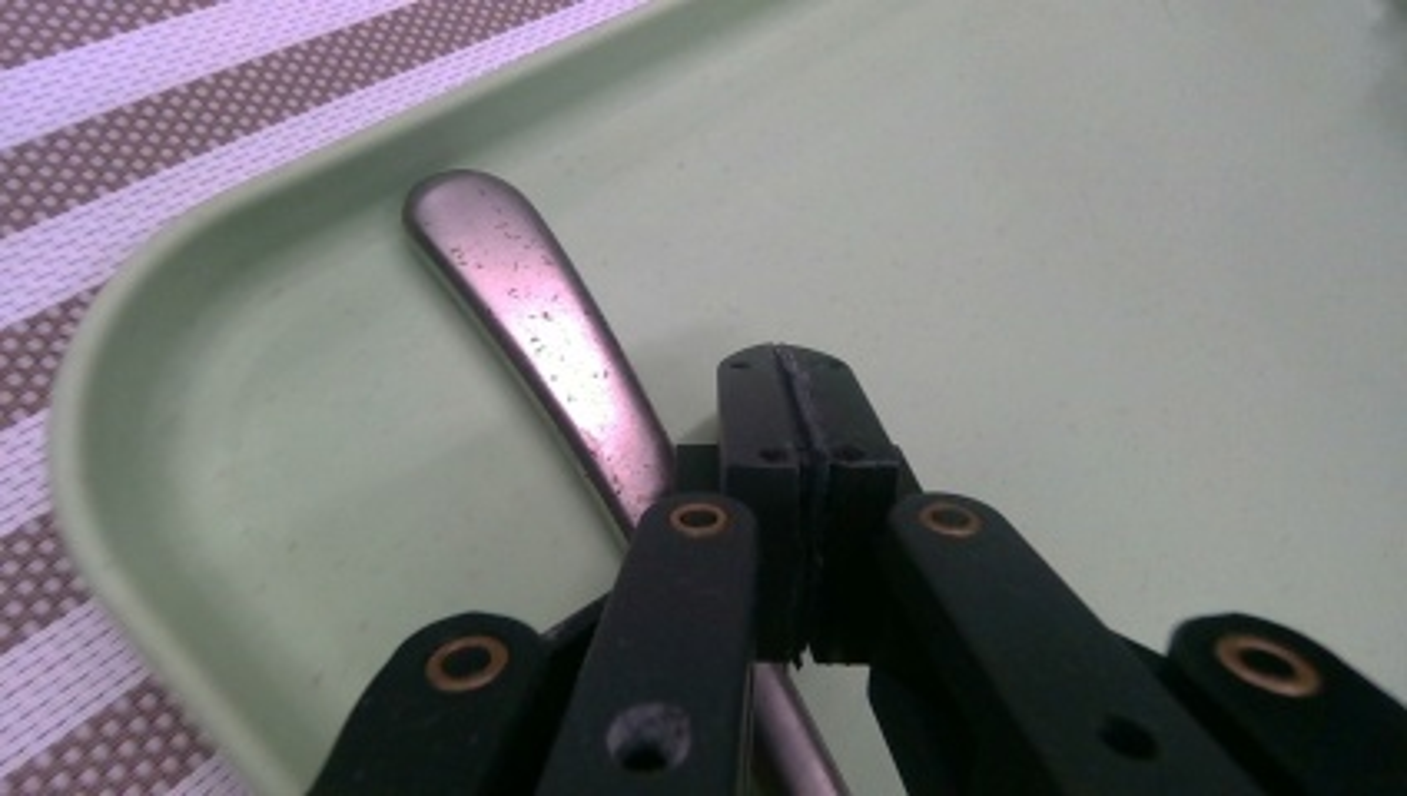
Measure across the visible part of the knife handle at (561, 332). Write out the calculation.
Physical size ≈ 1.4 cm
Opposite edges: (516, 365), (595, 309)
Apparent size = √((595 - 516)² + (365 - 309)²) = 97 px
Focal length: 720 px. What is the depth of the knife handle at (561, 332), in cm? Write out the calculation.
Depth = focal length × physical size / apparent size = 720 × 1.4 / 97 = 10.4 cm
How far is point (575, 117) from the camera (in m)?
0.120
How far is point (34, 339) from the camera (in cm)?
8.9
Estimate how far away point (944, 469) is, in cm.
12.3
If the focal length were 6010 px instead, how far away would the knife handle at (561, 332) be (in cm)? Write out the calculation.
Depth = focal length × physical size / apparent size = 6010 × 1.4 / 97 = 86.7 cm
